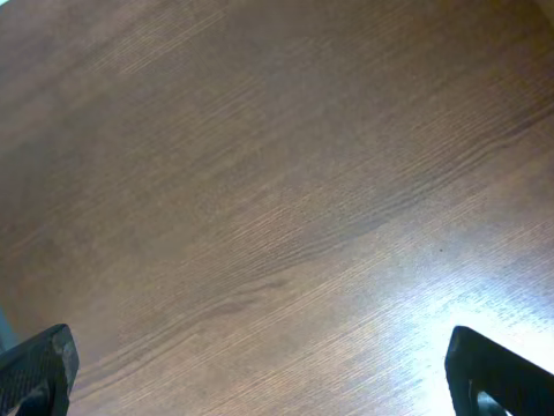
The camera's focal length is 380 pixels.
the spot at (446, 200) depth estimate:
0.386 m.
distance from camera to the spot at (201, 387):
0.377 m.
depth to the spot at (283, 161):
0.389 m.
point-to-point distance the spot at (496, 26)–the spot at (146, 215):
0.416 m.
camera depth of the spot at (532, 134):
0.389 m.
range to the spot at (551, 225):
0.383 m.
